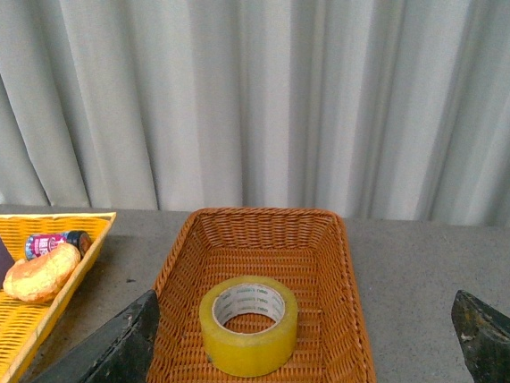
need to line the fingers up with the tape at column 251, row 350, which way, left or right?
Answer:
Pretty sure it's left.
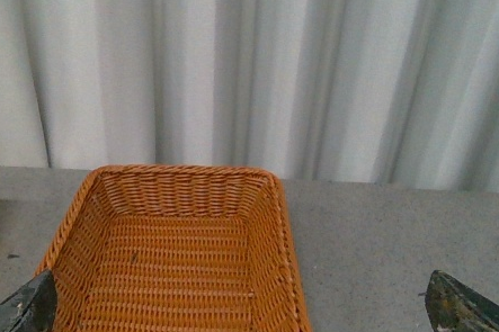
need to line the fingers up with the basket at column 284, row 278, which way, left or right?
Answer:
Pretty sure it's right.
